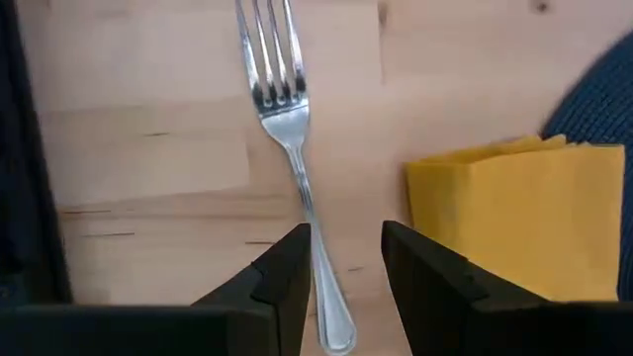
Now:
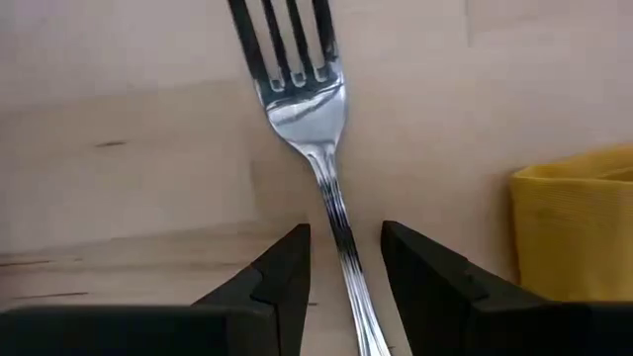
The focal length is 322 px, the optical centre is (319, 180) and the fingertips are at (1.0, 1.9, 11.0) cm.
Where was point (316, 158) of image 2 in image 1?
[291, 150]
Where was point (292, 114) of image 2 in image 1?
[277, 121]
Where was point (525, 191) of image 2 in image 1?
[418, 171]
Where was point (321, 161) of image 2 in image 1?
[294, 151]
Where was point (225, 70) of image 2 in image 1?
[232, 91]
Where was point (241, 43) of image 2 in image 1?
[245, 73]
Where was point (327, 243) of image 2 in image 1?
[292, 201]
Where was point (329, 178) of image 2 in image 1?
[299, 163]
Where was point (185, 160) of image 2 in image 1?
[204, 146]
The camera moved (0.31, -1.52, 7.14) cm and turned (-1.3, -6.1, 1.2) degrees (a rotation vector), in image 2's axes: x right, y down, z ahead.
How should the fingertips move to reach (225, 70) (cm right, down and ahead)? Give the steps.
In image 1: (232, 91)
Lens distortion: small
Without the rotation = (232, 91) rotated by (1.3, 6.1, -1.2) degrees = (266, 87)
Shift in x = 266 - 225 = 41 px
Pixels from centre = 266 - 319 = -53 px
Depth = (focal length × move right - pixels from centre × move ahead) / shift = (322 × 0.31 - (-53) × 7.14) / 41 = (99.82 - (-378.42)) / 41 = 478.24 / 41 = 11.7 cm
Right of the camera = (x - centre x) × depth / focal length = (225 - 319) × 11.7 / 322 = -3.4 cm
Down from the camera = (y - centre y) × depth / focal length = (70 - 180) × 11.7 / 322 = -4.0 cm
Offset = (right, down, depth) - fingertips = (-3.4, -4.0, 11.7) - (1.0, 1.9, 11.0) = (-4.4, -5.9, 0.7) cm
Between the fingers? no
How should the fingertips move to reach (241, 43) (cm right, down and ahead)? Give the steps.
In image 1: (245, 73)
Lens distortion: small
Without the rotation = (245, 73) rotated by (1.3, 6.1, -1.2) degrees = (278, 68)
Shift in x = 278 - 241 = 37 px
Pixels from centre = 278 - 319 = -41 px
Depth = (focal length × move right - pixels from centre × move ahead) / shift = (322 × 0.31 - (-41) × 7.14) / 37 = (99.82 - (-292.74)) / 37 = 392.56 / 37 = 10.6 cm
Right of the camera = (x - centre x) × depth / focal length = (241 - 319) × 10.6 / 322 = -2.6 cm
Down from the camera = (y - centre y) × depth / focal length = (43 - 180) × 10.6 / 322 = -4.5 cm
Offset = (right, down, depth) - fingertips = (-2.6, -4.5, 10.6) - (1.0, 1.9, 11.0) = (-3.6, -6.4, -0.4) cm
Between the fingers? no
